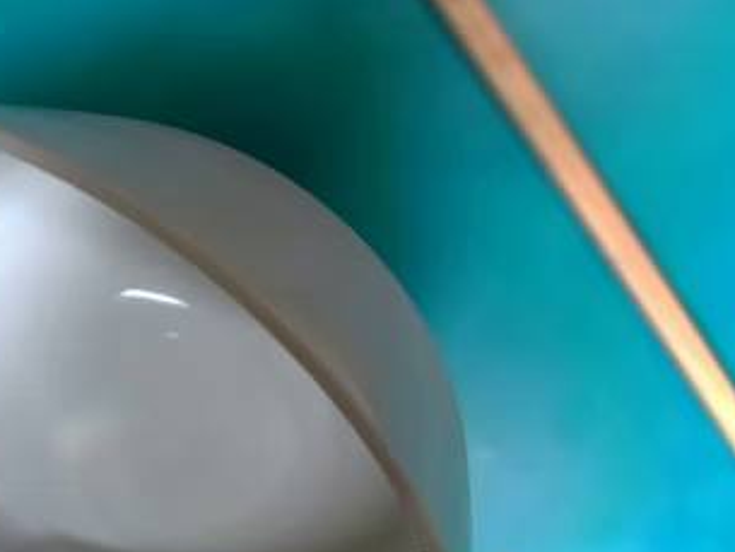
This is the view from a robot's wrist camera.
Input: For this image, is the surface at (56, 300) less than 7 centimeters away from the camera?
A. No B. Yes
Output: A
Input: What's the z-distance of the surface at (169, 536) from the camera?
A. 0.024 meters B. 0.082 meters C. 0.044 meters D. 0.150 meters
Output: D
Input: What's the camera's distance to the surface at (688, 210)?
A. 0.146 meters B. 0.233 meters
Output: A
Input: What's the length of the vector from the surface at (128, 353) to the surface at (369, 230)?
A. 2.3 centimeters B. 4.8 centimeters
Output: B
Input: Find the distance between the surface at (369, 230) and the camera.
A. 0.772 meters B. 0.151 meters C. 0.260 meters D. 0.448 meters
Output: B
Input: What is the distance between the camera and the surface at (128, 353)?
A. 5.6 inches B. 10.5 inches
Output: A
